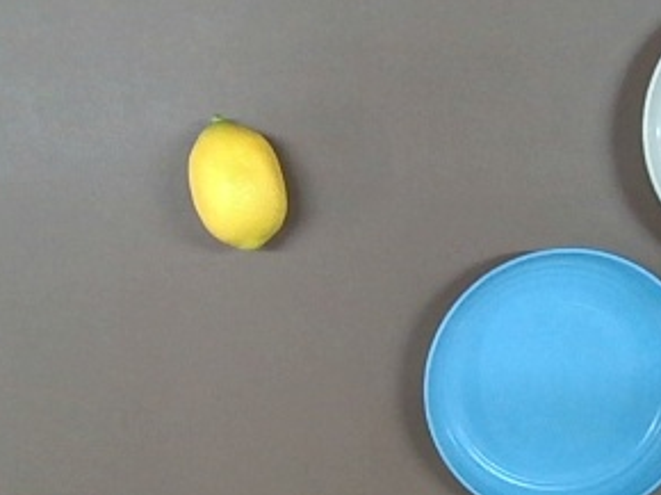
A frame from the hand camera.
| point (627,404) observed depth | 63 cm. |
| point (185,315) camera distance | 64 cm. |
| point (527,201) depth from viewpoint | 63 cm. |
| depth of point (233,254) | 64 cm. |
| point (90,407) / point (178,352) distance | 8 cm. |
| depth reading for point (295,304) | 64 cm. |
